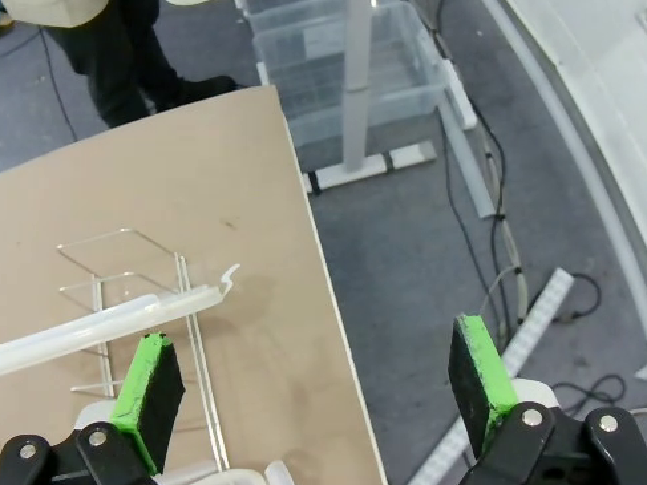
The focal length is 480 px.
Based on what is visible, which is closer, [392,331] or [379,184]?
[392,331]

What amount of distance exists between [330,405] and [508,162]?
1.255m

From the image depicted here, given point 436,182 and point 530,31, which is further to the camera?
point 530,31

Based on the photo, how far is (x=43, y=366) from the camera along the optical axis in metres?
0.398

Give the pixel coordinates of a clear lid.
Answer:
(87,331)

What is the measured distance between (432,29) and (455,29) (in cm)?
8.6

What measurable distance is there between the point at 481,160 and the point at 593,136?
40.4 centimetres

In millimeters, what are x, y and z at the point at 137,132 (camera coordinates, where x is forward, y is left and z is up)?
(466, 192, 113)

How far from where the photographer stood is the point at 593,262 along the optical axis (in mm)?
1319

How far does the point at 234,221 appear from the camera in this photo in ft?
1.414

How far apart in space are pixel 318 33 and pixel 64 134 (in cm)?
96.5

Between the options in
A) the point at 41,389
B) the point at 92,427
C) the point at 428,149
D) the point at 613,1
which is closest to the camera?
the point at 92,427

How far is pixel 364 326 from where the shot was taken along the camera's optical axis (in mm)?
1288

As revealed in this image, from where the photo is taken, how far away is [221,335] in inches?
15.73

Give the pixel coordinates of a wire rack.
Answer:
(197, 346)

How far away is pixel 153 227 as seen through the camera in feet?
1.422

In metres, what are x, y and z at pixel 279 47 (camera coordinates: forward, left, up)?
(1.469, 0.142, 0.627)

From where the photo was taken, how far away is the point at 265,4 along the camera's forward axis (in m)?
1.551

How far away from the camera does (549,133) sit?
1.462m
